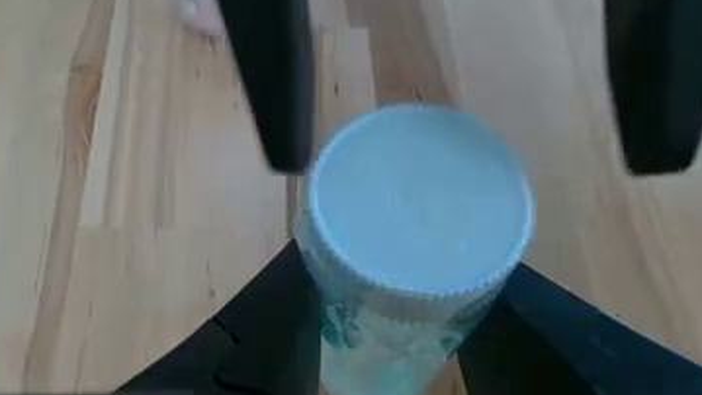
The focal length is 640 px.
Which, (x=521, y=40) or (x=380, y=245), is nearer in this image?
(x=380, y=245)

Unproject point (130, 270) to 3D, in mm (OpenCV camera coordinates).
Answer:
(-91, 30, 259)

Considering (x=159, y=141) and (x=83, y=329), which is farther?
(x=159, y=141)

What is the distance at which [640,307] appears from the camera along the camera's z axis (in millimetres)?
279

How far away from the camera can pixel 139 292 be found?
256 millimetres

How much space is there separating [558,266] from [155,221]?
0.18 metres

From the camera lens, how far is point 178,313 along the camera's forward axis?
25.4 cm

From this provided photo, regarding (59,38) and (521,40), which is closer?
(59,38)

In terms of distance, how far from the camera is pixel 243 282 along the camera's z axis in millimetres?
263

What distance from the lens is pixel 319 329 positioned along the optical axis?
93 mm

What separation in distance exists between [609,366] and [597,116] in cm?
28.3

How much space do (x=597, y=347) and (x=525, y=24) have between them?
307mm

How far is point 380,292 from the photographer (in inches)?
2.83

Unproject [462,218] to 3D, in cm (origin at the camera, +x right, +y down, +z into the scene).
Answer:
(1.3, 0.2, 7.5)

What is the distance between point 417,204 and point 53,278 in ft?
0.73

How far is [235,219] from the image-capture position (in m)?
0.28

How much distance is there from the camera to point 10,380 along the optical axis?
235 millimetres

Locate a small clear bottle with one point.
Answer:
(417,219)
